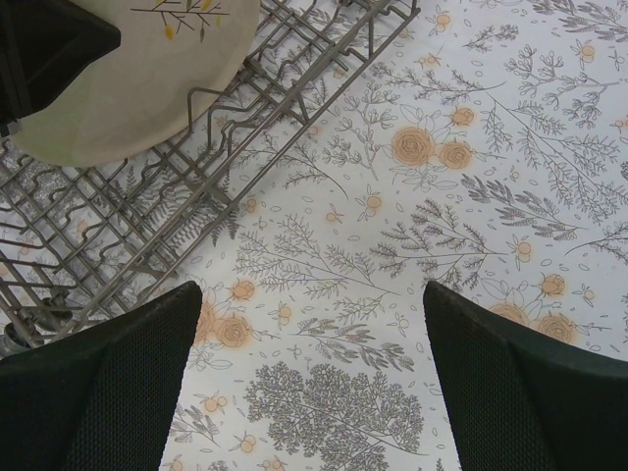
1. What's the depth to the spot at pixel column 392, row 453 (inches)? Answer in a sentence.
It's about 12.7 inches away.
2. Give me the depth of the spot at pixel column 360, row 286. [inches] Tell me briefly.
Roughly 13.7 inches from the viewpoint.
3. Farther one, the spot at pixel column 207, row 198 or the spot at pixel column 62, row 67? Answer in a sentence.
That's the spot at pixel column 207, row 198.
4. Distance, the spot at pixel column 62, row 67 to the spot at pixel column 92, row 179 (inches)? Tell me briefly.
Around 8.0 inches, point to point.
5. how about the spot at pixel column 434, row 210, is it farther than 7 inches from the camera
Yes.
